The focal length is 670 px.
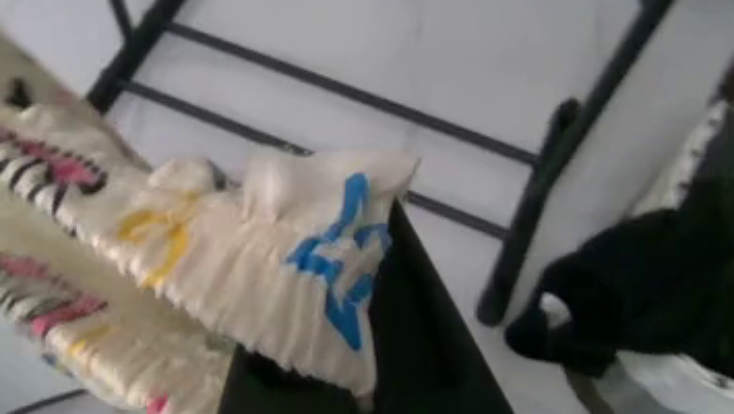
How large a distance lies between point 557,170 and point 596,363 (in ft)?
1.31

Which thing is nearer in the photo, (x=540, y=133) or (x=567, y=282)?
(x=567, y=282)

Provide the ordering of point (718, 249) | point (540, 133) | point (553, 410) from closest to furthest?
1. point (718, 249)
2. point (553, 410)
3. point (540, 133)

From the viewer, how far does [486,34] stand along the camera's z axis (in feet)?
4.00

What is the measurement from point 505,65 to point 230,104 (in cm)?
47.5

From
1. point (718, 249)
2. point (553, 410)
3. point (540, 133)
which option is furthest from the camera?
point (540, 133)

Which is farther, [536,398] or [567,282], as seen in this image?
[536,398]

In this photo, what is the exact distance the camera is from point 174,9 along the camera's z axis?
1176 millimetres

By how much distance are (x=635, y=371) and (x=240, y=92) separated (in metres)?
0.75

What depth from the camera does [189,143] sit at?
107.4cm

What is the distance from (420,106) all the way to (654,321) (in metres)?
0.67

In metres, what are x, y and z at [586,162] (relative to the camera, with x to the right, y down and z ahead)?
(0.341, -0.071, 1.121)

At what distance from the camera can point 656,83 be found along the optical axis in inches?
47.11

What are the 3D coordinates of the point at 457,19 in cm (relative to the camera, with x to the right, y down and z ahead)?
(15.6, -33.3, 122.7)

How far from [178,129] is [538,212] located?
1.900 ft

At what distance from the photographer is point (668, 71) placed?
47.68 inches

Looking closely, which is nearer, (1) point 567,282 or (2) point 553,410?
(1) point 567,282

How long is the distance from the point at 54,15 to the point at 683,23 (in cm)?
112.6

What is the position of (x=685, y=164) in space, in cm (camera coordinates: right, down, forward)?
(26.6, -3.6, 60.9)

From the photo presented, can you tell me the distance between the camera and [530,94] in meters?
1.17

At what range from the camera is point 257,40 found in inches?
46.40

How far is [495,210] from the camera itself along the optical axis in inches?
42.14

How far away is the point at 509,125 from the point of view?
1140mm
